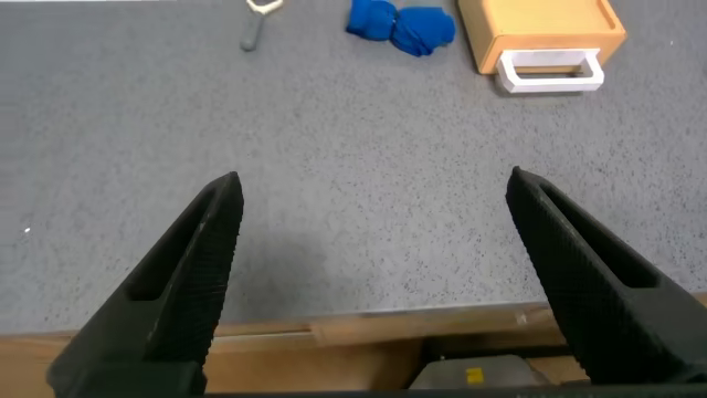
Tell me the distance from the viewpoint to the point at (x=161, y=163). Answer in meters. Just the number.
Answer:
0.484
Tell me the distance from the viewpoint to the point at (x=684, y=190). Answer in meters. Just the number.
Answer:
0.486
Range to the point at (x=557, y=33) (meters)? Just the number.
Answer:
0.504
